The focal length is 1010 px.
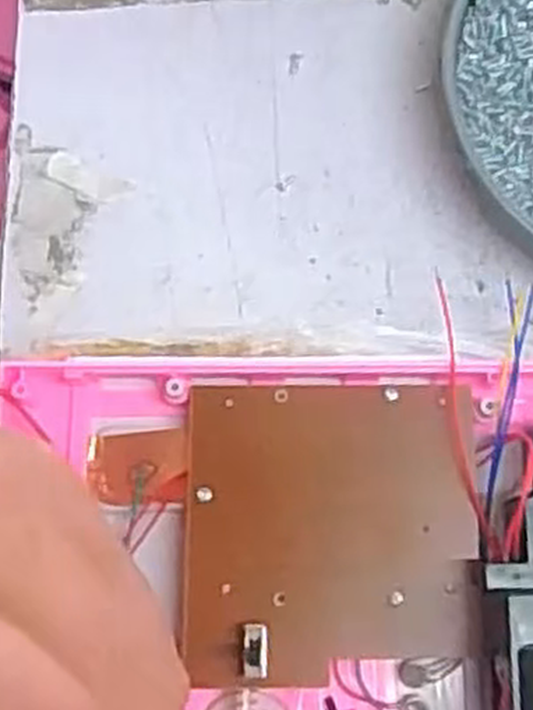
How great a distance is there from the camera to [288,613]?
25.1cm

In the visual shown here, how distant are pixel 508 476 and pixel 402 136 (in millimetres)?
121

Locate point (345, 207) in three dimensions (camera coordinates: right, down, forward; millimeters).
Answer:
(25, -47, 316)

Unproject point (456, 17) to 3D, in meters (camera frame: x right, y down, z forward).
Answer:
(0.059, -0.105, 0.307)

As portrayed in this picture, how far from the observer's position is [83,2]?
0.34m

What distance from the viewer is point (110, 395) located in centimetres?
27.3

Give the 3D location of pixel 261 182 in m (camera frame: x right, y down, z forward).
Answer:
(-0.001, -0.055, 0.318)

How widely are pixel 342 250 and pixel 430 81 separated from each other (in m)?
0.07

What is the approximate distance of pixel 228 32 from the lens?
1.088 feet

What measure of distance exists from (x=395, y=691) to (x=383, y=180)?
153 millimetres

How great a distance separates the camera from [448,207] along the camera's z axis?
0.31 meters

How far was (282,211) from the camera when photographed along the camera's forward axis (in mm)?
316

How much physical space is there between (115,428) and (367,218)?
104 millimetres

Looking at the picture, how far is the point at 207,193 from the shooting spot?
31.8 centimetres

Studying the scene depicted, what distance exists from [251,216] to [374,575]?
121mm

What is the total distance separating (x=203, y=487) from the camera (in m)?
0.26

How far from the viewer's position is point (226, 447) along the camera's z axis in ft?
0.85

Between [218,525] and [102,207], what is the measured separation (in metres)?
0.12
